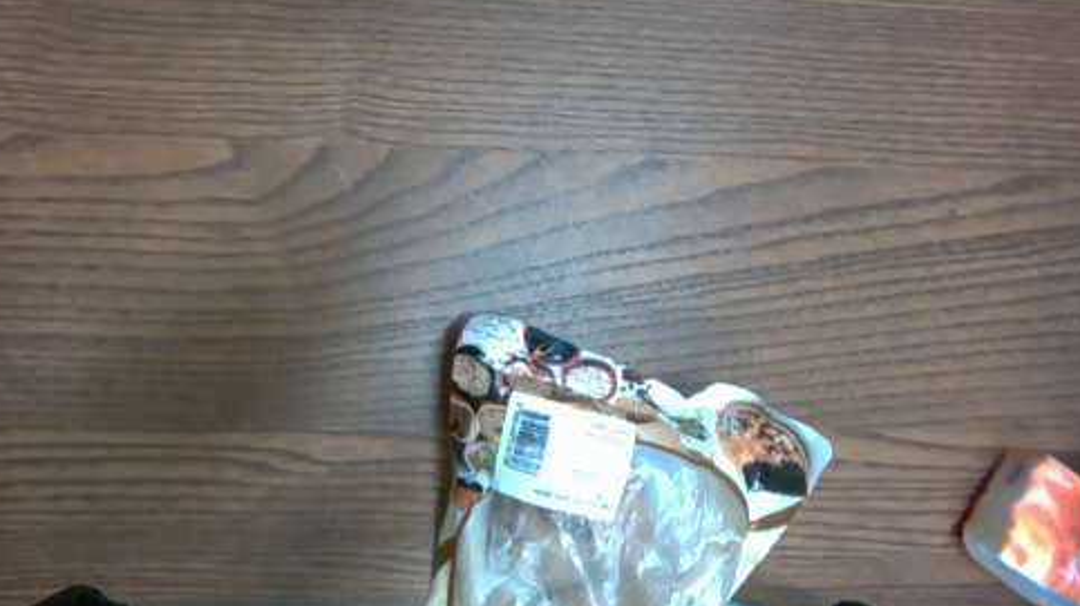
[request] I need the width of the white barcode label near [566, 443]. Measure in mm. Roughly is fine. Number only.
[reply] 48
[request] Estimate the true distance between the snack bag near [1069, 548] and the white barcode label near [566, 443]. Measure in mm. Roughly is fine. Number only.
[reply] 233
